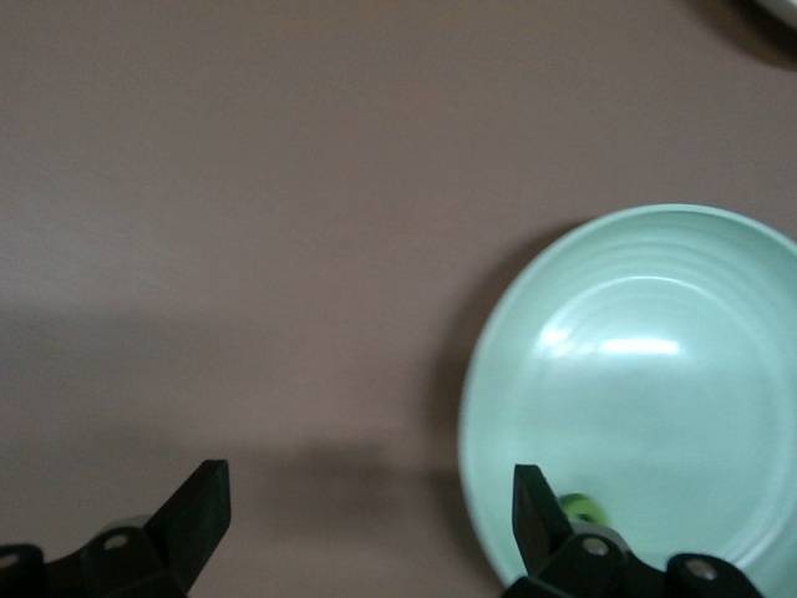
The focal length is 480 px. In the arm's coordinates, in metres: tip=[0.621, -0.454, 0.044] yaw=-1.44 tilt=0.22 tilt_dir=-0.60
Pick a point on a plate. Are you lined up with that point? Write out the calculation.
Plate: pixel (631, 370)
Spot straight below the gripper: (362, 452)
Error right in the picture ~ 0.127 m
Error up in the picture ~ 0.033 m
Picture right, in the arm's axes = (cos(yaw), sin(yaw)) = (cos(-1.44), sin(-1.44)) = (0.130, -0.991)
Picture up, in the arm's axes = (-sin(yaw), cos(yaw)) = (0.991, 0.130)
Move = error right * picture right + error up * picture up = 0.127 * (0.130, -0.991) + 0.033 * (0.991, 0.130) = (0.049, -0.122) m
New position = tip + move = (0.621, -0.454) + (0.049, -0.122) = (0.670, -0.576) m
Distance to move = sqrt(0.049**2 + (-0.122)**2) = 0.131 m
Lined up (within 0.02 m)? 0.131 >= 0.02, so no
